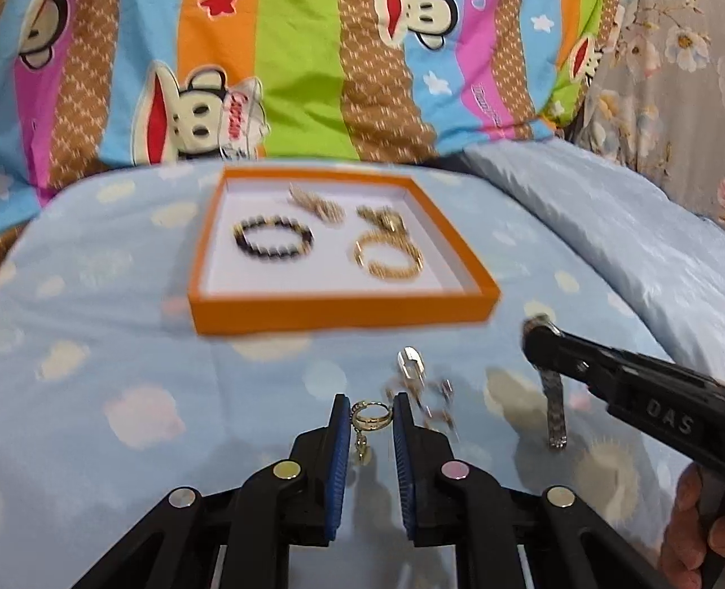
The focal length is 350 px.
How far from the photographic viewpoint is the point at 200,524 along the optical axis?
6.0cm

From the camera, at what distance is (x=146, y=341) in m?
0.187

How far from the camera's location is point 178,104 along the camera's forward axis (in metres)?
0.394

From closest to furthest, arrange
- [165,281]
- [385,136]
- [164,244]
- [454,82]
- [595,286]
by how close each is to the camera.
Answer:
[165,281] → [164,244] → [595,286] → [385,136] → [454,82]

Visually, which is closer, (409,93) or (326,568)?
(326,568)

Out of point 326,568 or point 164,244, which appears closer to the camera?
point 326,568

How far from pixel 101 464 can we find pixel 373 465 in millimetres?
143

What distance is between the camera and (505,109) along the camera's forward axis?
661 millimetres

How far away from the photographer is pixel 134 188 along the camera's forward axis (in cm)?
32.7

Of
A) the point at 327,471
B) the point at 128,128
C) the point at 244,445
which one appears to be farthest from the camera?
the point at 128,128

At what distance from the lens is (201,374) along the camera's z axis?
0.179 meters

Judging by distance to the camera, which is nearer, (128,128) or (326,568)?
(326,568)

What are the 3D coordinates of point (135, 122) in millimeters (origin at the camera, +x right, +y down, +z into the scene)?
(-336, -260, 388)

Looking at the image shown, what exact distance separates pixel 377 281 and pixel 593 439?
20.1cm

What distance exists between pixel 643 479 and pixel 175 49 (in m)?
0.721

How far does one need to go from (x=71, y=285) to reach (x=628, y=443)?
1.456 ft

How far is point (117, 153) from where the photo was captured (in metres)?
0.386

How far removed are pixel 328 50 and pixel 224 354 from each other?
53.3 cm

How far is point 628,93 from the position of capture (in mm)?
780

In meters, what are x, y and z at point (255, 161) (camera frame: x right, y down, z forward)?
(-0.139, -0.174, 0.417)

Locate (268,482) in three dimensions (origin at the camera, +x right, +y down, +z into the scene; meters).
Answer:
(-0.022, 0.044, 0.071)

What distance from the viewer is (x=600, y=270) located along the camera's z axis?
36.3cm
